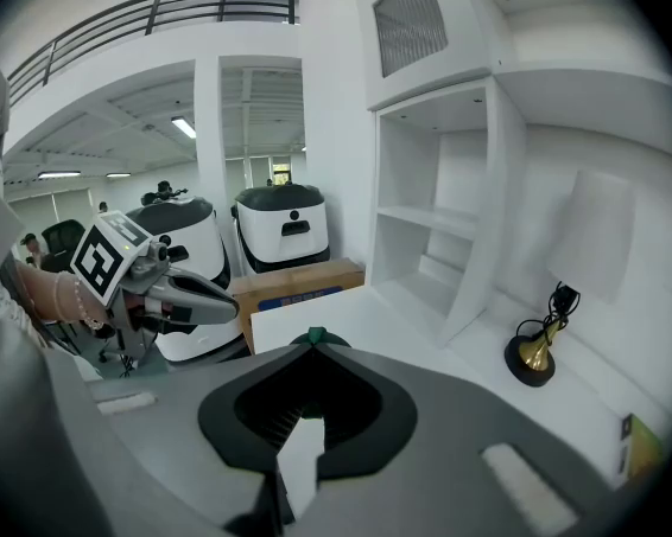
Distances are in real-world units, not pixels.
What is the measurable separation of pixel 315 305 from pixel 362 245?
22.73 inches

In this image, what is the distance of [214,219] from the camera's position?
2.613 feet

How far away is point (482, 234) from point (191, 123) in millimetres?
3747

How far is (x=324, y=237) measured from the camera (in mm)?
1104

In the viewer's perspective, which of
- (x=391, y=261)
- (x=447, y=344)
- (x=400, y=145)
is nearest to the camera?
(x=447, y=344)

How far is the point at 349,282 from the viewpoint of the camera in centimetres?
87.4

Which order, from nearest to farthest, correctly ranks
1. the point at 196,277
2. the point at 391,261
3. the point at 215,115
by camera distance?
the point at 196,277, the point at 391,261, the point at 215,115

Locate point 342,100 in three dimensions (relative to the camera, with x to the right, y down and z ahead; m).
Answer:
(0.062, -0.956, 0.784)

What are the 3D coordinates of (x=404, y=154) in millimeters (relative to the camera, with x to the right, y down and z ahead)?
(189, -300, 417)

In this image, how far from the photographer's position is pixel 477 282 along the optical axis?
0.307 metres

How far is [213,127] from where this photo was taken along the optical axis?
3.372 ft

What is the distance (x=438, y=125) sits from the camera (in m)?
0.358

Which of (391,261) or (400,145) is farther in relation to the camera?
(391,261)

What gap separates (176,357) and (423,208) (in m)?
1.343

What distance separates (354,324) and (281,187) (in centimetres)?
80.1

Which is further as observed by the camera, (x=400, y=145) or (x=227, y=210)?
(x=227, y=210)

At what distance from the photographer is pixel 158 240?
54.6 cm

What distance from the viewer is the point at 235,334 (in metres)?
0.953

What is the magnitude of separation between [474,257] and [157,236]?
1.021 metres

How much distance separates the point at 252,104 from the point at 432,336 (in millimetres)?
3484

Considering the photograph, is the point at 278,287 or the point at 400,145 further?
the point at 278,287

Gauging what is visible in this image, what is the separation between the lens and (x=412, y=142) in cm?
41.3

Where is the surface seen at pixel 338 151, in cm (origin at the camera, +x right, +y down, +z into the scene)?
(3.1, -71.9, 97.5)
